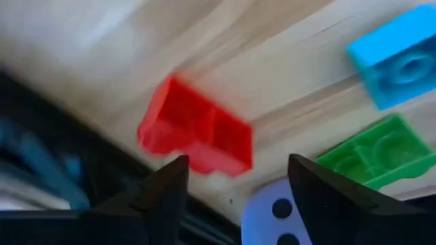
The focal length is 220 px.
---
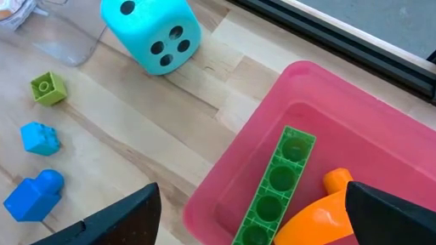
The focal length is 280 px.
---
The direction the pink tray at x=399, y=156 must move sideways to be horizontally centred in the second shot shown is left.
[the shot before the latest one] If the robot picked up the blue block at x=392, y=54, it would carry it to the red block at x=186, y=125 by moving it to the left in the frame.
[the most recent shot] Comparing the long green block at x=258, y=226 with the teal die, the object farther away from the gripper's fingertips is the teal die.
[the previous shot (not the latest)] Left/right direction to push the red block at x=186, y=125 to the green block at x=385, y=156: right.
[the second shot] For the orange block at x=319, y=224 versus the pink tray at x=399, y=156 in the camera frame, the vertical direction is down.
